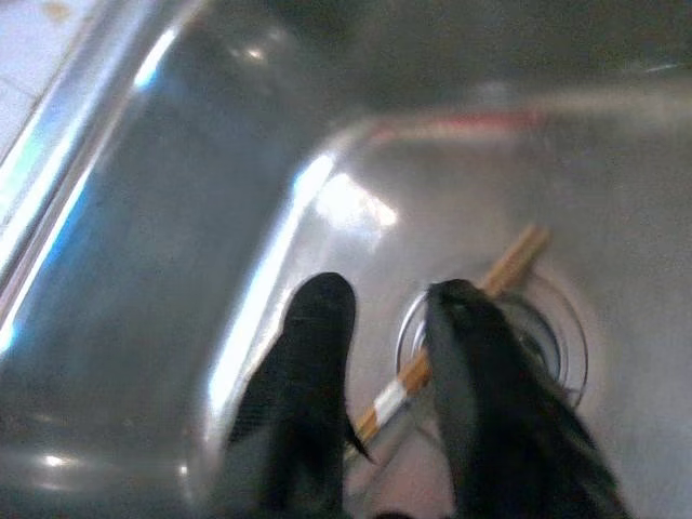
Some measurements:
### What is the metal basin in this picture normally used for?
Washing dishes

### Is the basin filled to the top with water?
No, it isn't.

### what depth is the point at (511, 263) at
Along the camera's viewing axis, the point at (511, 263) is 9.2 in out.

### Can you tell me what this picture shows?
Two black gripper fingers reach into a shiny metal sink, where a thin brown stick-like object with a white band lies across the drain.

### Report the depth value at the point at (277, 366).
The point at (277, 366) is at a depth of 2.7 in.

